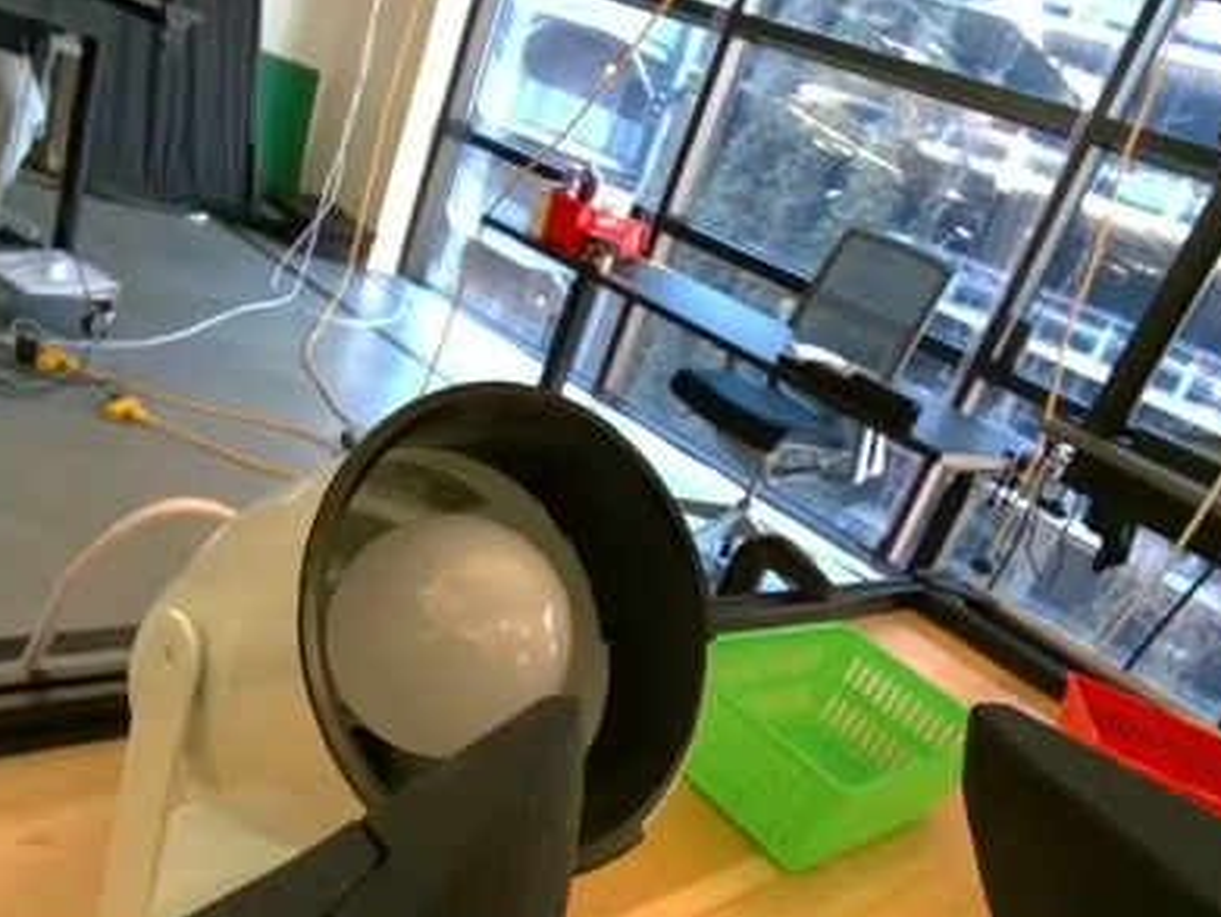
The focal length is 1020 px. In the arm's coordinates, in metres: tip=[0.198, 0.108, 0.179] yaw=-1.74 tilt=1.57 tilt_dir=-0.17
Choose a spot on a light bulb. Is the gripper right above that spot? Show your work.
Light bulb: at (449, 633)
Going straight down, the gripper lands: below the image
Gap right in the image ≈ -0.043 m
Gap up in the image ≈ 0.112 m
Image right, in the arm's axes = (cos(yaw), sin(yaw)) = (cos(-1.74), sin(-1.74)) = (-0.168, -0.986)
Image up, in the arm's axes = (-sin(yaw), cos(yaw)) = (0.986, -0.168)
Move = gap right * image right + gap up * image up = -0.043 * (-0.168, -0.986) + 0.112 * (0.986, -0.168) = (0.118, 0.024) m
Goal = tip + move = (0.198, 0.108) + (0.118, 0.024) = (0.316, 0.132) m
Length of the move = sqrt(0.118^2 + 0.024^2) = 0.120 m
Lined up (within 0.02 m)? 0.120 >= 0.02, so no
